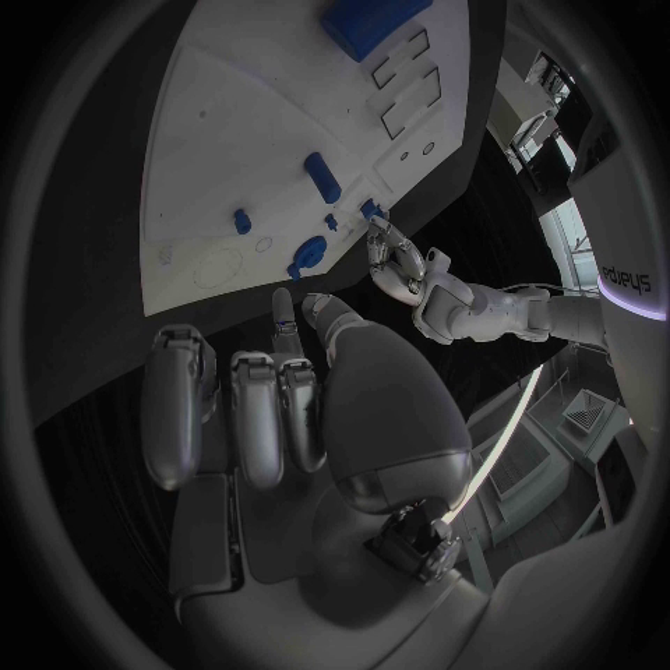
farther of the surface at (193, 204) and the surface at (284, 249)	The surface at (284, 249).
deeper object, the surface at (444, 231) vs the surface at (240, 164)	The surface at (444, 231).
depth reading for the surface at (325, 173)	13 cm.
